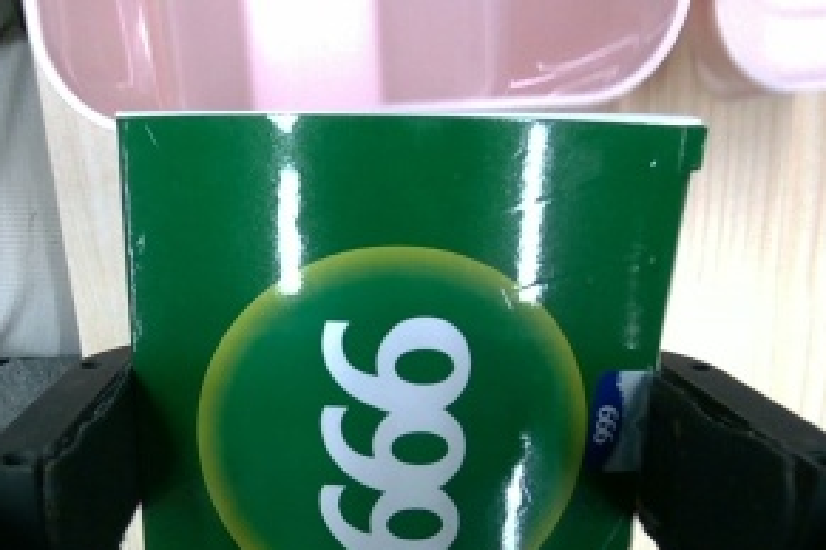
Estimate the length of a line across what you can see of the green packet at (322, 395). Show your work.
Real size ≈ 6.6 cm
Endpoints: (137, 395), (606, 395)
Size in pixels = 606 - 137 = 469 px
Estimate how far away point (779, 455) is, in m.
0.066
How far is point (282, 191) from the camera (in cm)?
7.8
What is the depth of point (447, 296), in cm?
7.9
